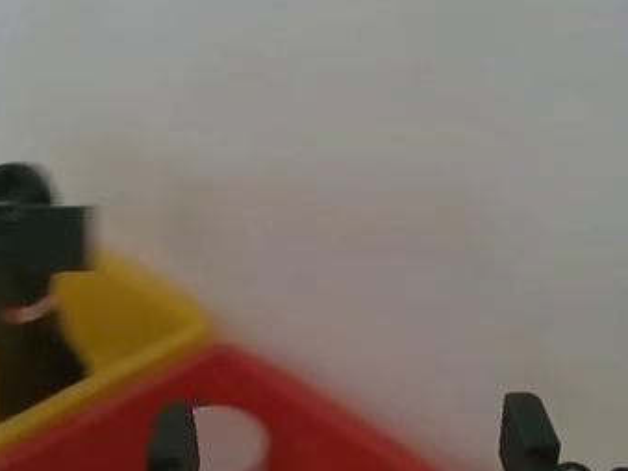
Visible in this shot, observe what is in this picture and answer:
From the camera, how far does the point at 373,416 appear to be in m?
0.417

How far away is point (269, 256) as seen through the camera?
428mm

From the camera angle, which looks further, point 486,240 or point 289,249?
point 289,249

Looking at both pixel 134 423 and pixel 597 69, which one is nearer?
pixel 597 69

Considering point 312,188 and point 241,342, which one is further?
point 241,342

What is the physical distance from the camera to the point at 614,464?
337 mm

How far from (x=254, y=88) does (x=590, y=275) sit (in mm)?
196

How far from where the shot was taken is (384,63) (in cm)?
34.2

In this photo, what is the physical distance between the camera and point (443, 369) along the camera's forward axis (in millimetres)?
379

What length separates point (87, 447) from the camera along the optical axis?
1.188 ft

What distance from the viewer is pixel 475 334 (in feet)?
1.182

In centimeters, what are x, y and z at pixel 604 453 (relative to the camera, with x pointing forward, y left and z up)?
(33.8, -13.8, -10.3)

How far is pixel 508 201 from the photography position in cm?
32.7

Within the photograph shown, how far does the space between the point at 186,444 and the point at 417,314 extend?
0.233 m

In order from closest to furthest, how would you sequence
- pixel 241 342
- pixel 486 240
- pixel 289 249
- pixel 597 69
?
pixel 597 69 → pixel 486 240 → pixel 289 249 → pixel 241 342

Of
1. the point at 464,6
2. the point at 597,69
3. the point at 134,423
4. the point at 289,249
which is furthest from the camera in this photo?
the point at 289,249

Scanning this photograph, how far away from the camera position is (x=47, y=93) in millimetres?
505

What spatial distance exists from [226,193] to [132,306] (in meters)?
0.107

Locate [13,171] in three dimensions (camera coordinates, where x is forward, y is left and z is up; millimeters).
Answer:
(389, 159, 34)

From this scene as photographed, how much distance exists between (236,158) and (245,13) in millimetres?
80

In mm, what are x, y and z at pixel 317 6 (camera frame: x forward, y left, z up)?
(354, -2, 110)

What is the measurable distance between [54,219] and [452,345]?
24.0cm

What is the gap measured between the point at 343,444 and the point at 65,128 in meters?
0.290
